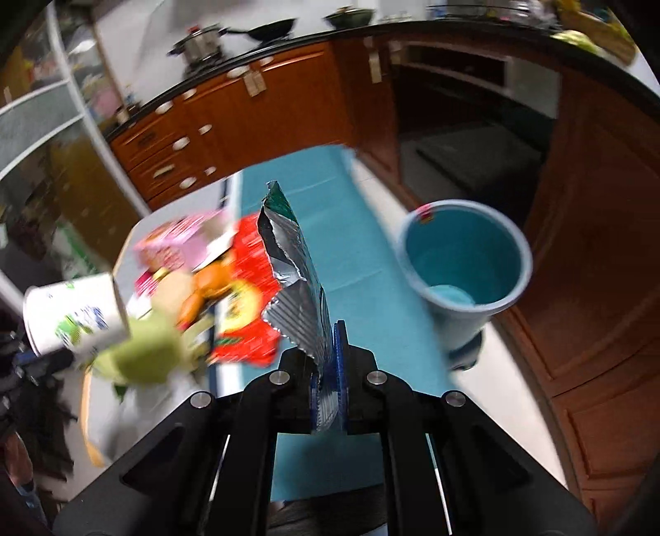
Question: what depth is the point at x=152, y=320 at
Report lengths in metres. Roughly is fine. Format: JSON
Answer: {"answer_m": 0.25}

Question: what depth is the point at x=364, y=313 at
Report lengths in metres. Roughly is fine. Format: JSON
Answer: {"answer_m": 0.27}

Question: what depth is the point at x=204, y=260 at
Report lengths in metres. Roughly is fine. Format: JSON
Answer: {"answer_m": 0.34}

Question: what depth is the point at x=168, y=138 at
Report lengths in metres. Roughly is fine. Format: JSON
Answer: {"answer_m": 0.98}

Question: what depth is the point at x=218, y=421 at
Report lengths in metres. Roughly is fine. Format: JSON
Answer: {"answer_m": 0.06}

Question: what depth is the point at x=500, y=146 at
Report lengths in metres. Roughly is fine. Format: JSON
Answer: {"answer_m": 0.39}

